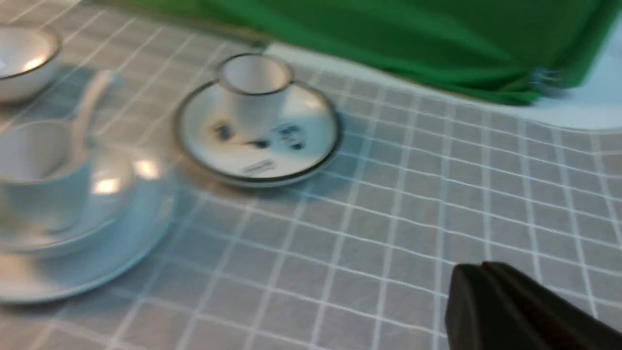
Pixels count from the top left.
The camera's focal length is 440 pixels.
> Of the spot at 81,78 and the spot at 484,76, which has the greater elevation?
It's the spot at 484,76.
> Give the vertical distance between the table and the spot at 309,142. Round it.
Its height is 0 cm.
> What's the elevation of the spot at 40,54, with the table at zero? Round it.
It's 4 cm up.
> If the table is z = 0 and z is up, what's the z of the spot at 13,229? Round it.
Its height is 3 cm.
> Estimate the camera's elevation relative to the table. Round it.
The camera is at 35 cm.
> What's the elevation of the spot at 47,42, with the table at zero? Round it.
It's 5 cm up.
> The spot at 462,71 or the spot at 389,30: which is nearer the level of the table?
The spot at 462,71 is lower.
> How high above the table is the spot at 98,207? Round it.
It's 3 cm up.
